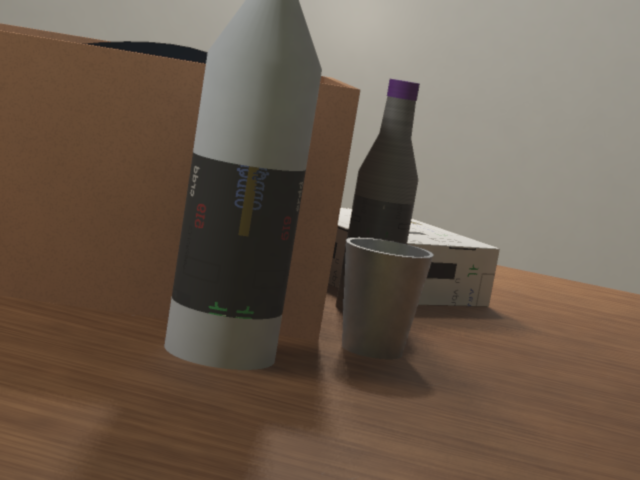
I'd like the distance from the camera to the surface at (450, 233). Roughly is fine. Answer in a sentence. From the viewpoint of this photo, the surface at (450, 233) is 139 centimeters away.
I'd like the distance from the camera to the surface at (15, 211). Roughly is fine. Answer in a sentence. From the viewpoint of this photo, the surface at (15, 211) is 101 centimeters away.
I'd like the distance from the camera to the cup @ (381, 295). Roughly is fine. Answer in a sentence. From the viewpoint of this photo, the cup @ (381, 295) is 101 centimeters away.
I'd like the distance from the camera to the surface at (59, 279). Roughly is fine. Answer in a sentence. From the viewpoint of this photo, the surface at (59, 279) is 103 centimeters away.
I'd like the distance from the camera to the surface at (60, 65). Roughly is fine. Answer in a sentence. From the viewpoint of this photo, the surface at (60, 65) is 100 centimeters away.
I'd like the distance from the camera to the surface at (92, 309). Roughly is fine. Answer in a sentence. From the viewpoint of this photo, the surface at (92, 309) is 103 centimeters away.
